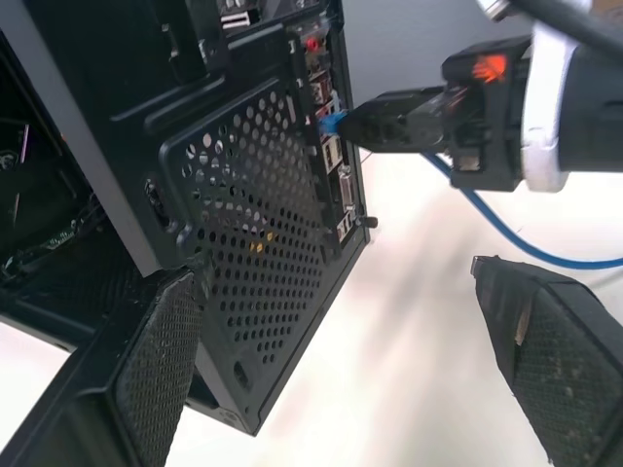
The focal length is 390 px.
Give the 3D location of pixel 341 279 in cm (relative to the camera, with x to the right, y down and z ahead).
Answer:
(2.2, 3.3, 29.8)

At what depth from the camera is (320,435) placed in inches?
8.19

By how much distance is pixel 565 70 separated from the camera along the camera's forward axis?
5.01 inches

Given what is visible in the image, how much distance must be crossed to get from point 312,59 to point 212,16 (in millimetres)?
88

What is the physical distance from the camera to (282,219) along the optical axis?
8.46 inches

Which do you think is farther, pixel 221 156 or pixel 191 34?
pixel 221 156

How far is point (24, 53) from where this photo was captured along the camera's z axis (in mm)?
104

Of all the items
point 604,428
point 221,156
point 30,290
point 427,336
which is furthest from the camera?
point 30,290

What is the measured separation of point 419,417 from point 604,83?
0.563ft

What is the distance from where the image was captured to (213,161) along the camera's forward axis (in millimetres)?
163

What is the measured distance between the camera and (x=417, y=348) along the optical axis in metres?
0.240

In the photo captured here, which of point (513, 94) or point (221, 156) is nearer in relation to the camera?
point (513, 94)

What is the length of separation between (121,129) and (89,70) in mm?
19

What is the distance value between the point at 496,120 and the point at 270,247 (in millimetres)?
122

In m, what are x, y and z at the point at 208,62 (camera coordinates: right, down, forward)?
(-0.041, -0.070, 0.152)

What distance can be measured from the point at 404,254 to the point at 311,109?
150mm

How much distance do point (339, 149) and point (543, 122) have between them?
0.148 m

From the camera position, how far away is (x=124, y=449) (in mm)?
60

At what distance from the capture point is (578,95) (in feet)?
0.418

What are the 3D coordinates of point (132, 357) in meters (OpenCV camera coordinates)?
(-0.029, 0.019, 0.061)

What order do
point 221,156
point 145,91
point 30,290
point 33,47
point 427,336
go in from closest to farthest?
point 33,47, point 145,91, point 221,156, point 427,336, point 30,290

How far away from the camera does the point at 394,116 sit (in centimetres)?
18.8
